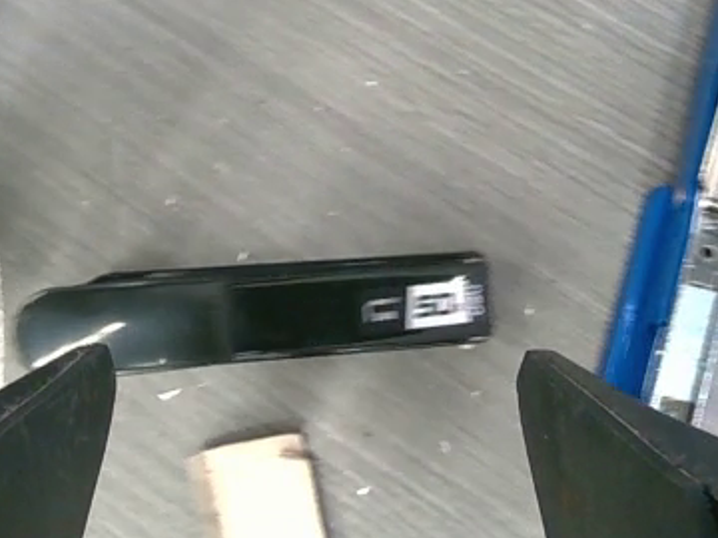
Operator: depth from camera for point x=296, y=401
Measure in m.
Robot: 0.283
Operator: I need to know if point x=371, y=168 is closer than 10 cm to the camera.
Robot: no
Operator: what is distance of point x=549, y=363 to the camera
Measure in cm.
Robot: 13.4
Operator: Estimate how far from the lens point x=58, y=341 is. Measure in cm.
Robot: 22.1
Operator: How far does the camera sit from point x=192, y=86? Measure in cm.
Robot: 29.2
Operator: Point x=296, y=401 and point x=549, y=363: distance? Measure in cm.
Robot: 16.2
